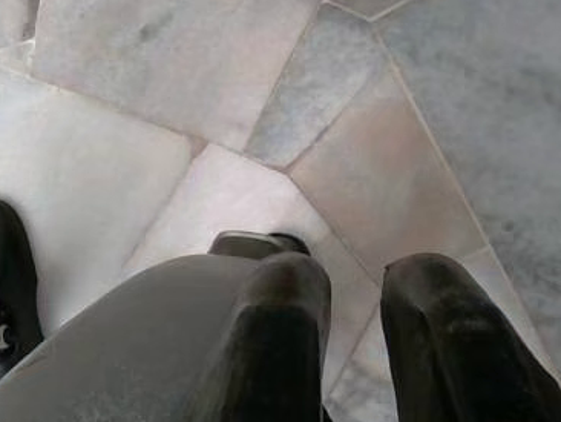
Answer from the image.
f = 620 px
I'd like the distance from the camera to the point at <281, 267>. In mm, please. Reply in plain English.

Relative to the camera, the point at <281, 267> sits at a depth of 91 mm.

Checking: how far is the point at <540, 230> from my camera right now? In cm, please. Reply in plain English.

The camera is separated from the point at <540, 230> by 61.7 cm.

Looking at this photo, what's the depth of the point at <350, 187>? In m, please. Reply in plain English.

The range from the camera to the point at <350, 187> is 0.629 m.

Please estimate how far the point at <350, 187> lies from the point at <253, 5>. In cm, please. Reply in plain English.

The direct distance between the point at <350, 187> and the point at <253, 5> works out to 20.6 cm.

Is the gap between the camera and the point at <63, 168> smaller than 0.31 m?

no

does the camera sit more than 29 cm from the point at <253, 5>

yes

